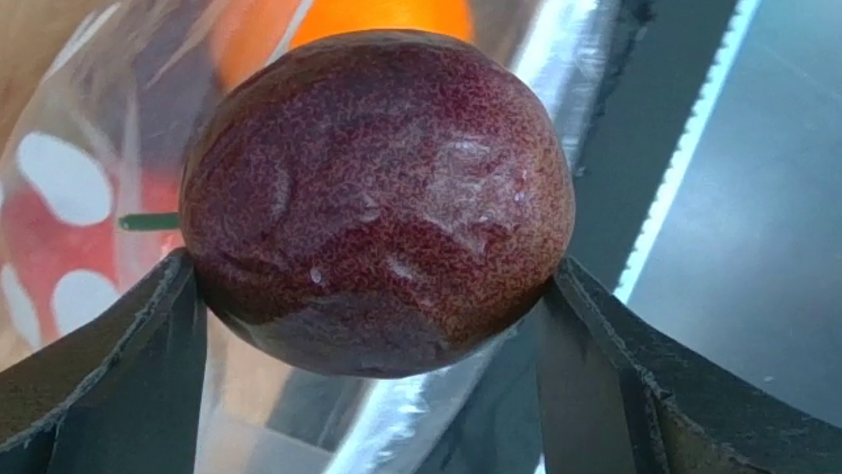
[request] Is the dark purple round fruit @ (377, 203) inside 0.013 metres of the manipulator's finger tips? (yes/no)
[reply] No
